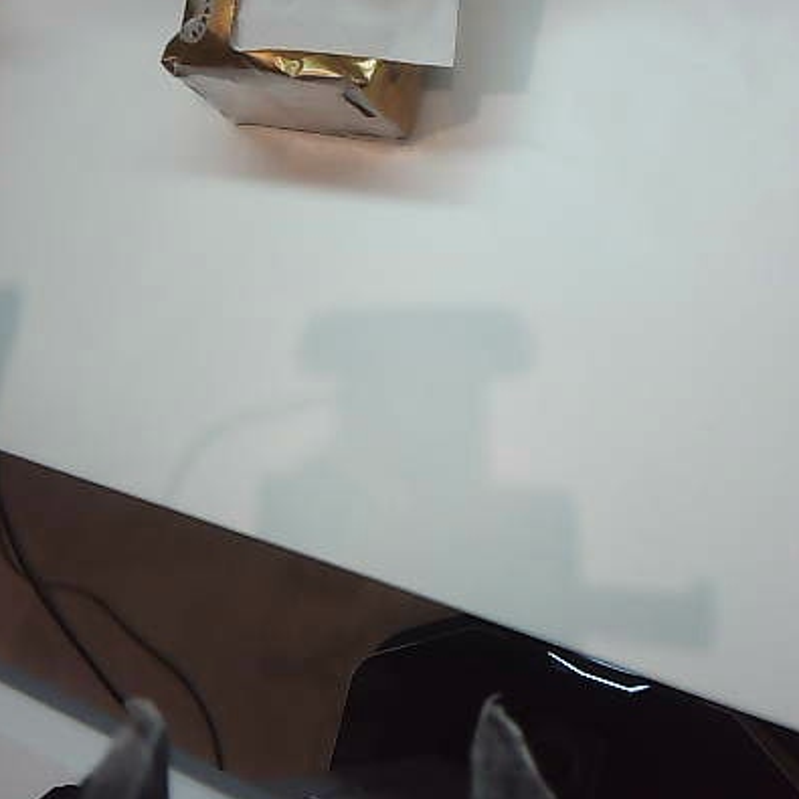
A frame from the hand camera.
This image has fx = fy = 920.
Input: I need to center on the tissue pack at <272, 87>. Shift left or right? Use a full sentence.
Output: To bring the tool in line with the tissue pack at <272, 87>, nudge it left.
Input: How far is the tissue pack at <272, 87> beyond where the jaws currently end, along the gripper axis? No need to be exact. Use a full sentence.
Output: The approach-axis offset between the TCP and the tissue pack at <272, 87> is 12 in.
